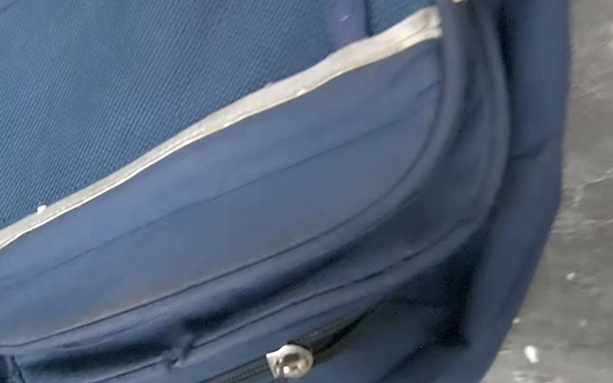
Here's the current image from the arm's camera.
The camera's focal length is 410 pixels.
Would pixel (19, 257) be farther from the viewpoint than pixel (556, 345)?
no

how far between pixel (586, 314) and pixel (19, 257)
My estimate is 0.244 m.

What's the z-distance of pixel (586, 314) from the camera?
It's about 0.191 m away.

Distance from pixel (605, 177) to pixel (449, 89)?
roughly 0.137 m

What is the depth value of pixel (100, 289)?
Looks like 0.139 m.

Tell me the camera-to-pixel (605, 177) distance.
0.204 m, roughly.

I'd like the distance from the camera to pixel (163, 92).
I'd say 0.144 m.

